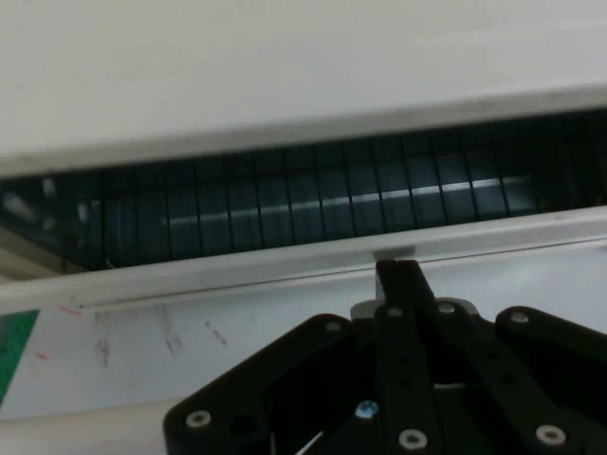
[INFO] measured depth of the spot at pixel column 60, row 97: 7.6 inches
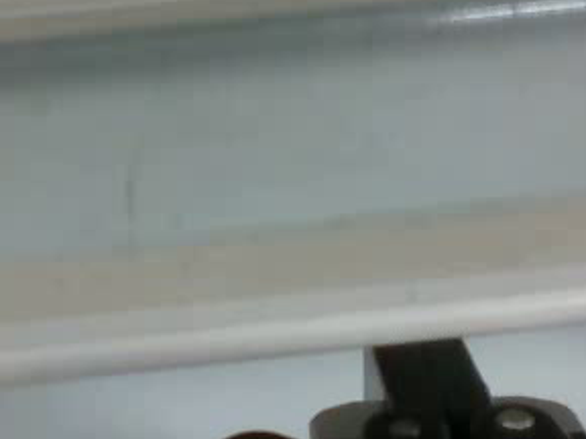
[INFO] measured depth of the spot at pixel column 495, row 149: 15.8 inches
